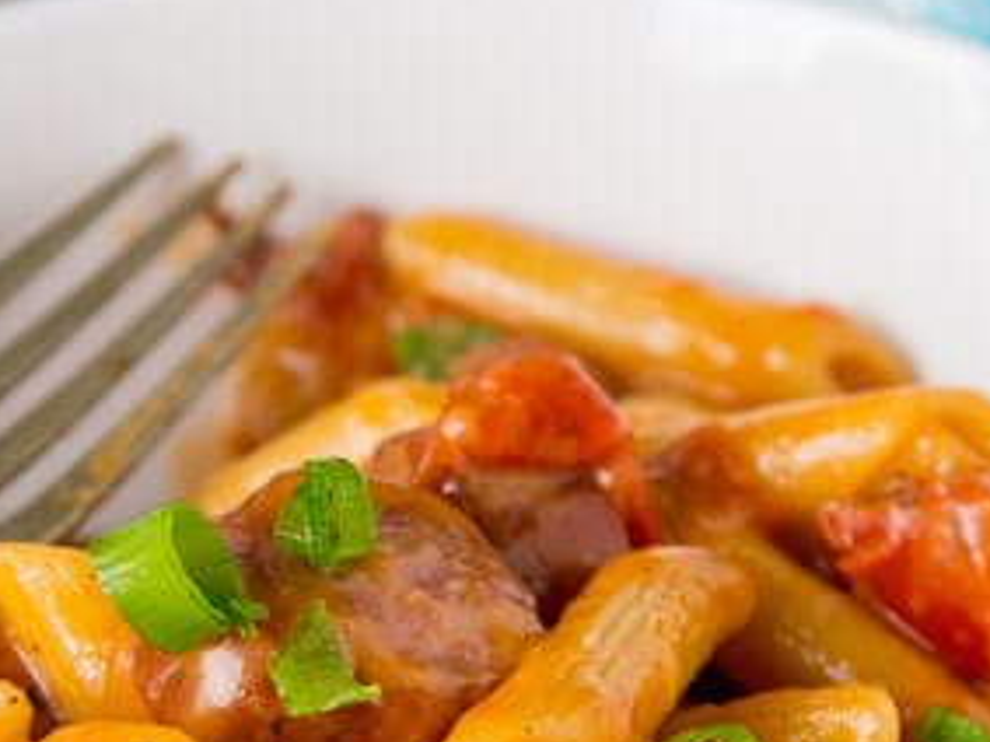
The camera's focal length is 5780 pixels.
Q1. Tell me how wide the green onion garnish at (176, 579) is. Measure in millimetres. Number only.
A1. 11

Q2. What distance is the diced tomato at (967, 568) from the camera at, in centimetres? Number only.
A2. 48.1

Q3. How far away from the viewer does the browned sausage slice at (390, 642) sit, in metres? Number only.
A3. 0.457

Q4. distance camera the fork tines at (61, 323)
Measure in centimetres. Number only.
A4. 52.0

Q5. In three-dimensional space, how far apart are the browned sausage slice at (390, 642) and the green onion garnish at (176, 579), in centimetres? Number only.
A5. 1.8

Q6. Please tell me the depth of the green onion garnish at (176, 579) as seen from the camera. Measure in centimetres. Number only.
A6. 45.3

